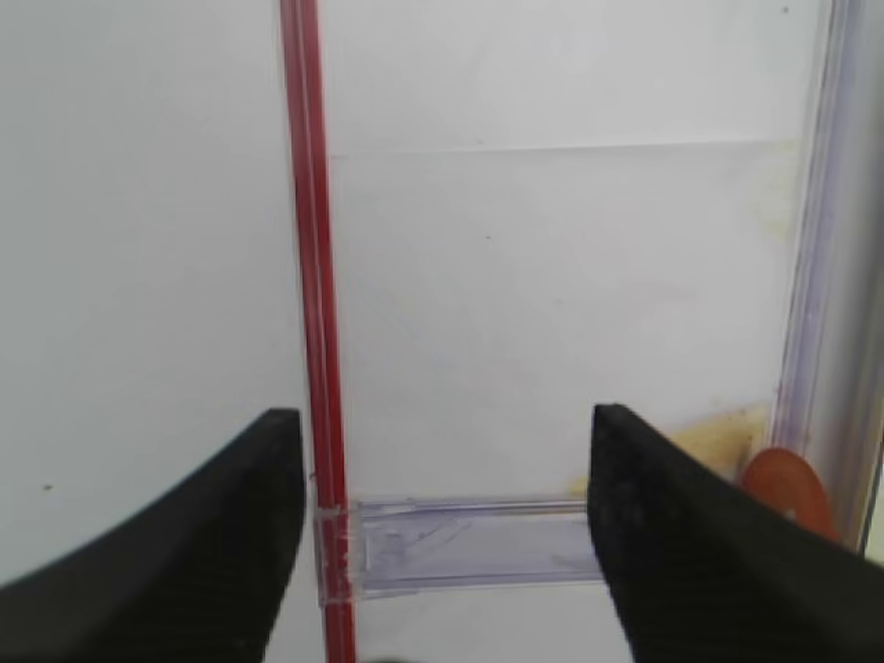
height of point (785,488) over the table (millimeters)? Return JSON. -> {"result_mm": 28}
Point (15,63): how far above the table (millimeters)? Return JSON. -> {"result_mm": 0}
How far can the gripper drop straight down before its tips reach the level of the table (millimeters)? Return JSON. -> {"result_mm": 110}
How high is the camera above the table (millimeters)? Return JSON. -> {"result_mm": 217}
